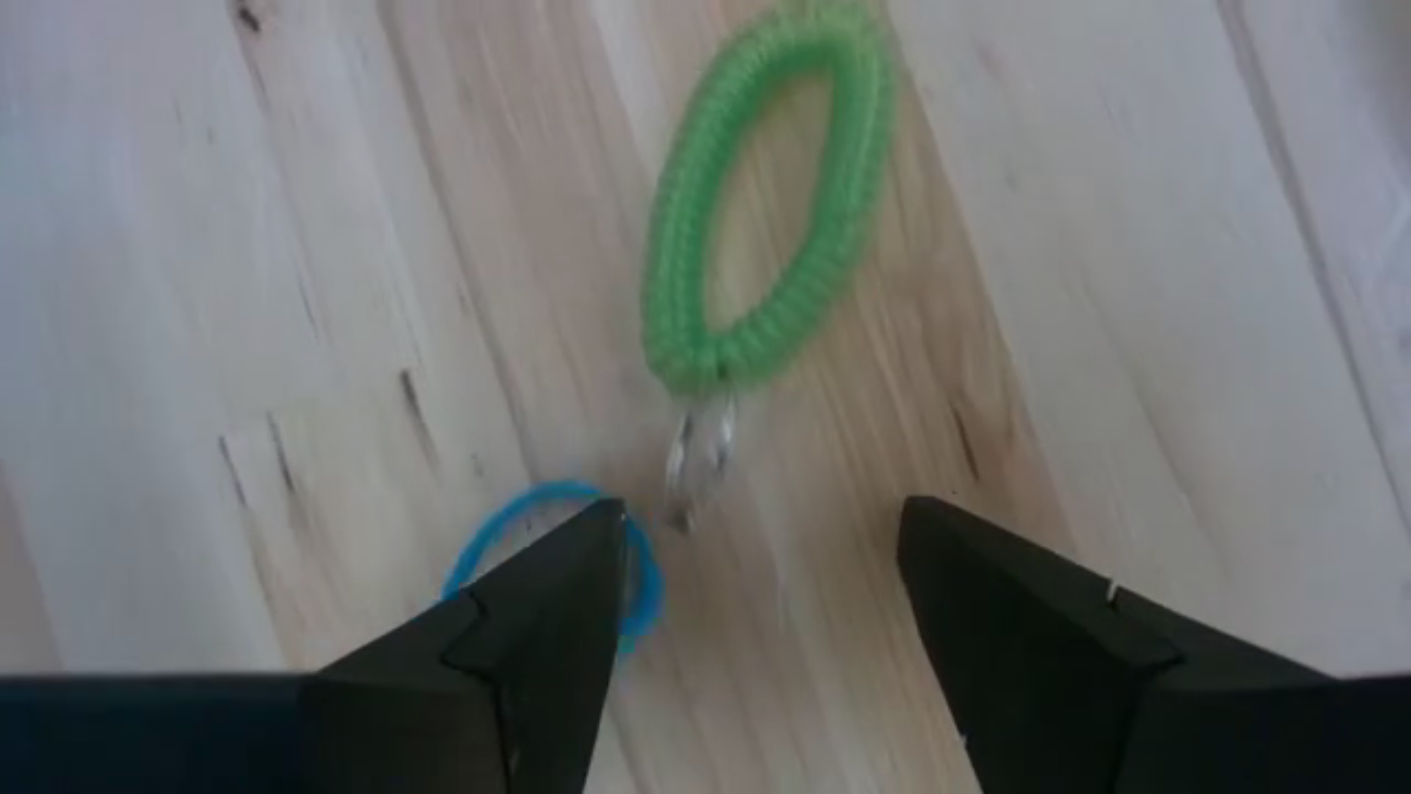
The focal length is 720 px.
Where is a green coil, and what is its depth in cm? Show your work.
Location: (821, 36)
Endpoints: (662, 174), (868, 224)
Size in pixels = √((868 - 662)² + (224 - 174)²) = 212 px
Physical size ≈ 2.8 cm
Depth = focal length × physical size / size in pixels = 720 × 2.8 / 212 = 9.5 cm
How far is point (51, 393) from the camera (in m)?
0.111
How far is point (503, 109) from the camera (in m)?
0.099
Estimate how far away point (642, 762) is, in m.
0.100
